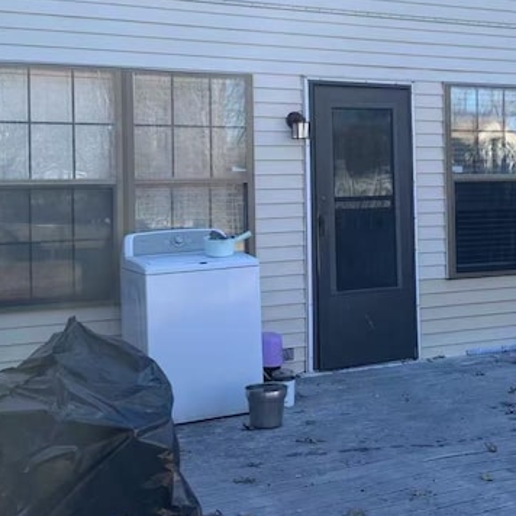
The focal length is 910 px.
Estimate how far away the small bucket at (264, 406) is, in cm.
504.3
